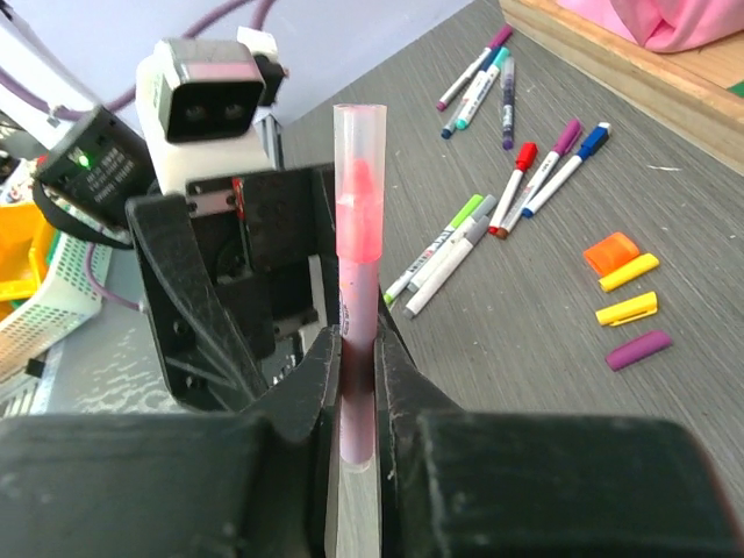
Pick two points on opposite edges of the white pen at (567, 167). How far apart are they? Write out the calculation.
Actual size ≈ 11.3 cm
Edge pixels: (522, 215), (610, 125)
Size in the image = √((610 - 522)² + (215 - 125)²) = 126 px
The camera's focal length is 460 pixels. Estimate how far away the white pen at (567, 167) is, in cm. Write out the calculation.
Depth = focal length × actual size / size in the image = 460 × 11.3 / 126 = 41.3 cm
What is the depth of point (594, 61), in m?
0.440
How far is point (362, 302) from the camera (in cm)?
12.5
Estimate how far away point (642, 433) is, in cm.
3.3
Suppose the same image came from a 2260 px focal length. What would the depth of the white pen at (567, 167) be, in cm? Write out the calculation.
Depth = focal length × actual size / size in the image = 2260 × 11.3 / 126 = 202.7 cm
